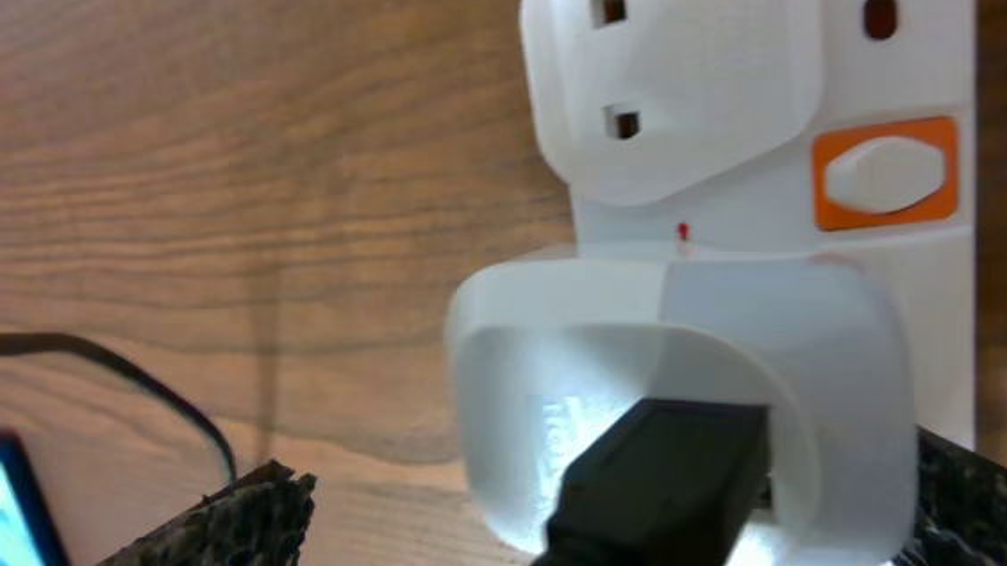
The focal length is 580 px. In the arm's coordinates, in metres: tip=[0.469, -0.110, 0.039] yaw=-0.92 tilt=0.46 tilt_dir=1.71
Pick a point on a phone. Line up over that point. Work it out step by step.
Phone: at (33, 561)
Where the gripper would land: (564, 497)
Offset right in the picture ~ -0.324 m
Offset up in the picture ~ -0.149 m
Picture right, in the arm's axes = (cos(yaw), sin(yaw)) = (cos(-0.92), sin(-0.92)) = (0.606, -0.796)
Picture up, in the arm's axes = (-sin(yaw), cos(yaw)) = (0.796, 0.606)
Move = offset right * picture right + offset up * picture up = -0.324 * (0.606, -0.796) + (-0.149) * (0.796, 0.606) = (-0.315, 0.168) m
New position = tip + move = (0.469, -0.110) + (-0.315, 0.168) = (0.154, 0.058) m
Distance to move = sqrt((-0.315)**2 + 0.168**2) = 0.357 m
Lined up already (within 0.02 m)? 0.357 >= 0.02, so no
